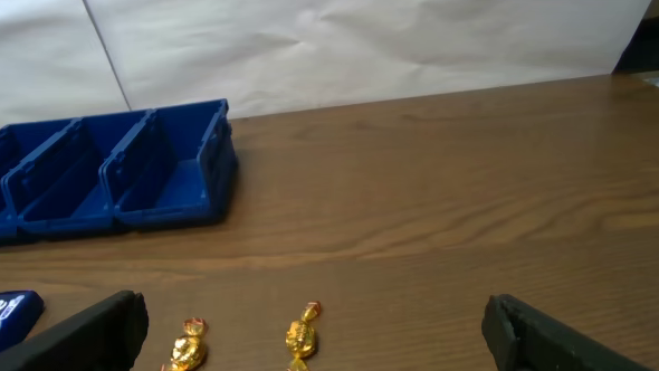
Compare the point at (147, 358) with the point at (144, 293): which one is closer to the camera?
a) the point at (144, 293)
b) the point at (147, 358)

b) the point at (147, 358)

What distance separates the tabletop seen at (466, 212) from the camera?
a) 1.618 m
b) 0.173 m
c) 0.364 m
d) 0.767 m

c) 0.364 m

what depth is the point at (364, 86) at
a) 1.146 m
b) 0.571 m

b) 0.571 m

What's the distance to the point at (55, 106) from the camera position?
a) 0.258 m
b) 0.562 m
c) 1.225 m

b) 0.562 m

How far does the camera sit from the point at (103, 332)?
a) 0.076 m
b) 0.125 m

a) 0.076 m

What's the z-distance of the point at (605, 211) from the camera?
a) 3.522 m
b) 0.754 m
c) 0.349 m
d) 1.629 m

c) 0.349 m

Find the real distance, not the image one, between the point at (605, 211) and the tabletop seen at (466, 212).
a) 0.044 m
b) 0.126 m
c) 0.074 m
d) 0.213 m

b) 0.126 m

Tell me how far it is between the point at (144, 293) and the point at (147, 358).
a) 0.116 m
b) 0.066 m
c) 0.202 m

b) 0.066 m

